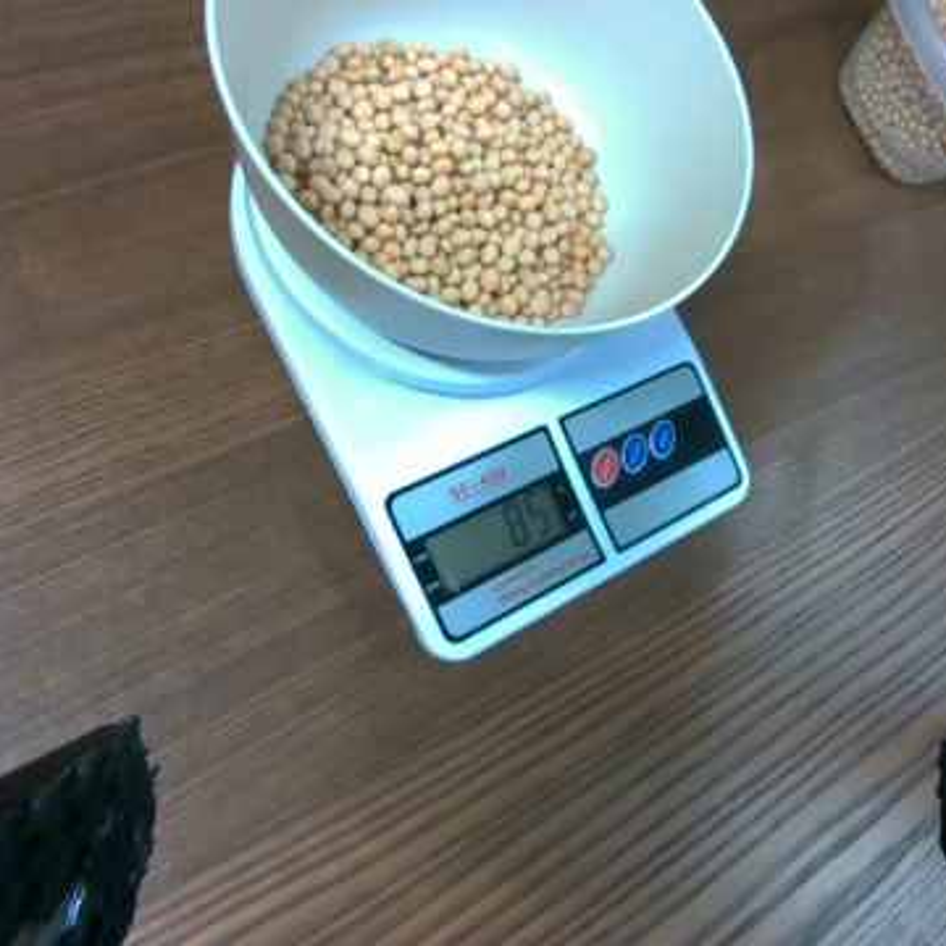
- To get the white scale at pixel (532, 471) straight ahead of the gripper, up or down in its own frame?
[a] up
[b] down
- [b]
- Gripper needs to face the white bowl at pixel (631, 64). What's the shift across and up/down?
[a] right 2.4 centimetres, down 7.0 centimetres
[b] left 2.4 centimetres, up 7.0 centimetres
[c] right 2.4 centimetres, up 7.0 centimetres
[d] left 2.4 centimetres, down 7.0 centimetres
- [c]
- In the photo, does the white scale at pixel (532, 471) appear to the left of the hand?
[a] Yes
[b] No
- [a]
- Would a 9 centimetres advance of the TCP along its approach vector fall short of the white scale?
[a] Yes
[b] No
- [a]
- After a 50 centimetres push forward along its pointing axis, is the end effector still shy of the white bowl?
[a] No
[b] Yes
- [a]
